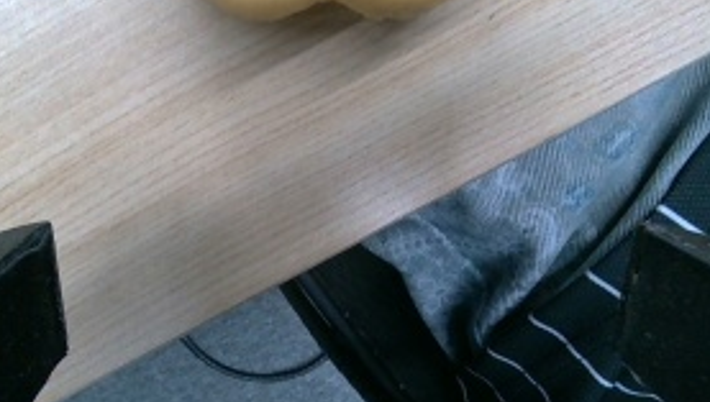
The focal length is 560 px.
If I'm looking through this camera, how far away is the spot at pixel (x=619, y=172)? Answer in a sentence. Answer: The range from the camera to the spot at pixel (x=619, y=172) is 17.0 centimetres.
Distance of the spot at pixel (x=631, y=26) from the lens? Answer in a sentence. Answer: From the look of it, the spot at pixel (x=631, y=26) is 12.4 centimetres from the camera.
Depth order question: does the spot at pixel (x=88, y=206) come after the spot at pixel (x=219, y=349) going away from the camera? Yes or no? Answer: no
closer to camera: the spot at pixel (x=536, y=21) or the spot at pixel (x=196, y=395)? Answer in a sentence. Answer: Comparing the spot at pixel (x=536, y=21) with the spot at pixel (x=196, y=395), the nearer to the camera is the spot at pixel (x=536, y=21).
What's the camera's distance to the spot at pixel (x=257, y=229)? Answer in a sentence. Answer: From the look of it, the spot at pixel (x=257, y=229) is 11.9 centimetres from the camera.
